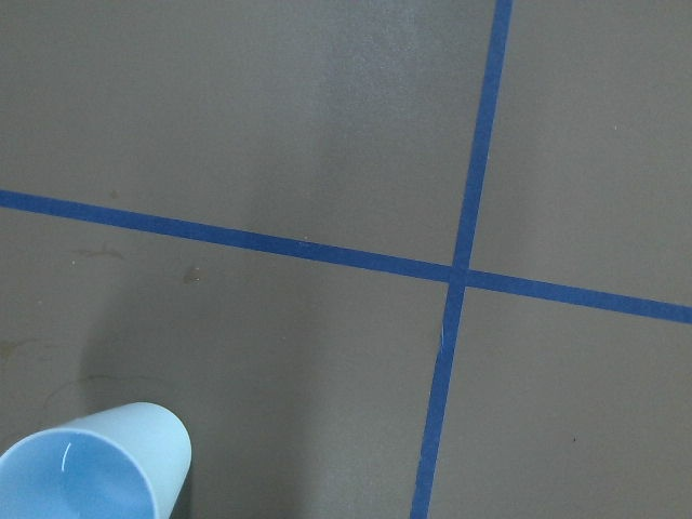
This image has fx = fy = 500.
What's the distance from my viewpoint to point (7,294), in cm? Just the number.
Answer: 29.1
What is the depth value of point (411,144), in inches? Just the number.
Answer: 11.5
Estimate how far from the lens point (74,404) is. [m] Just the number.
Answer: 0.291
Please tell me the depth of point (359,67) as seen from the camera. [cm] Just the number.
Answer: 29.3
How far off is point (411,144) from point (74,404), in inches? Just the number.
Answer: 9.8
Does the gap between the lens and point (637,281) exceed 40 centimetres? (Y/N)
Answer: N
